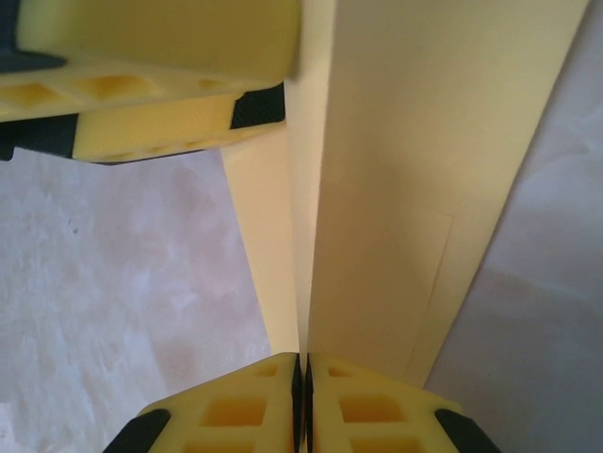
How far are you from the paper seen at [397, 188]? Measure from the fingertips. Give it in inches. Use a full sentence.
Answer:
The gap between the jaw tips and the paper seen at [397, 188] is about 2 in.
